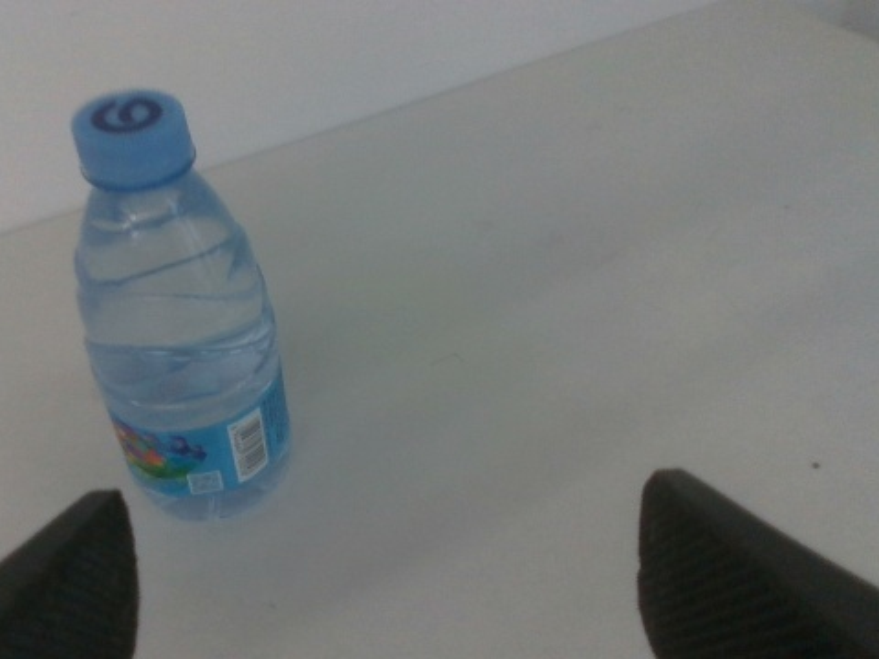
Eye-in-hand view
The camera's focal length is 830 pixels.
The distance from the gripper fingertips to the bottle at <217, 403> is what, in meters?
Estimated at 0.164 m.
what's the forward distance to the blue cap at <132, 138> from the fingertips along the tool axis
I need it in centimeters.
Around 12.7 cm to go.
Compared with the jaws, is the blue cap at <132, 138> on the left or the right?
Going by the photo, left.
